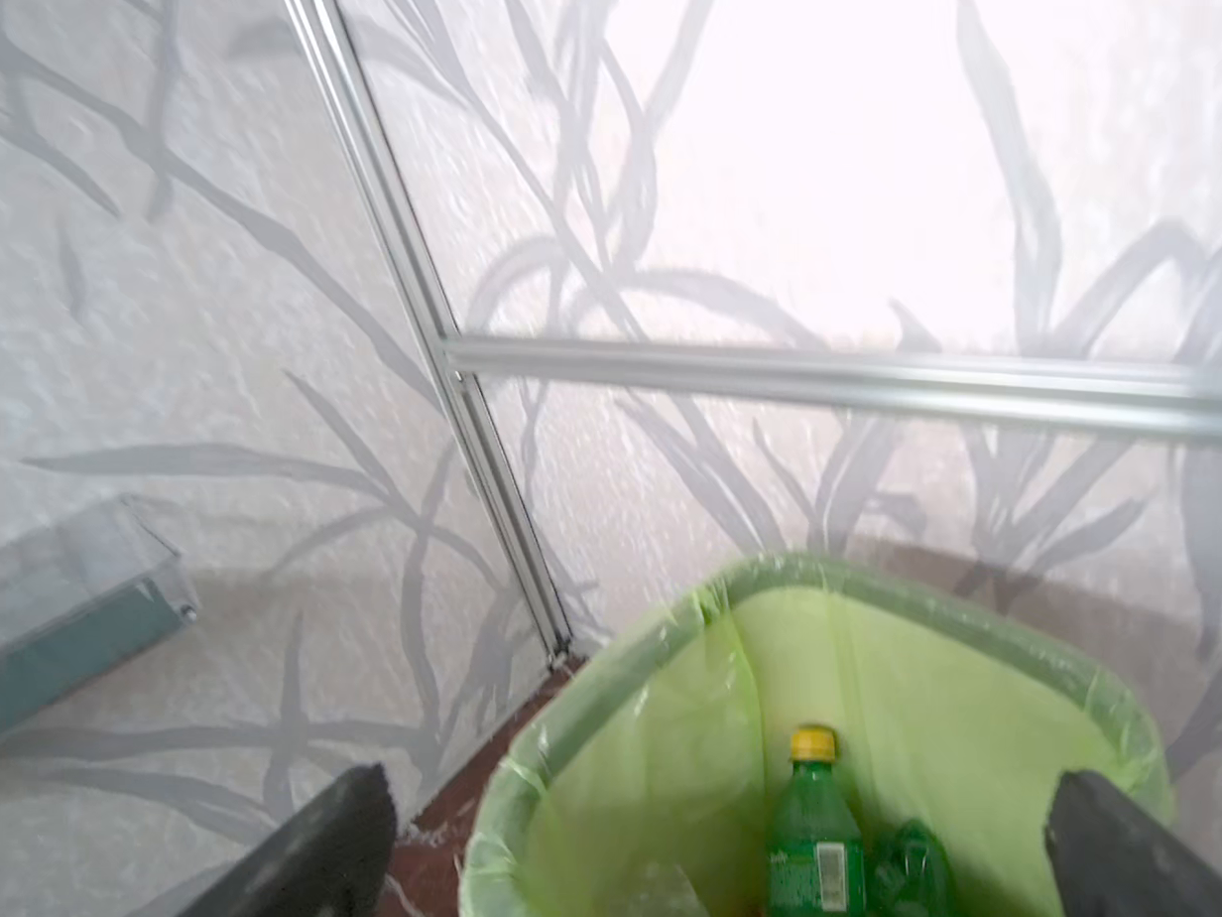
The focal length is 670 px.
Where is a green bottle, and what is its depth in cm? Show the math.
Position in the image: (818, 888)
Endpoints: (769, 866), (863, 866)
Size in the image = 863 - 769 = 94 px
Actual size ≈ 5.8 cm
Distance = focal length × actual size / size in the image = 670 × 5.8 / 94 = 41.3 cm
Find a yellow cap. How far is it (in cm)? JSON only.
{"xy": [811, 743], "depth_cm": 44.7}
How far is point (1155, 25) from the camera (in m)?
0.303
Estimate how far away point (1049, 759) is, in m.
0.336
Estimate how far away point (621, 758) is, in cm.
36.8
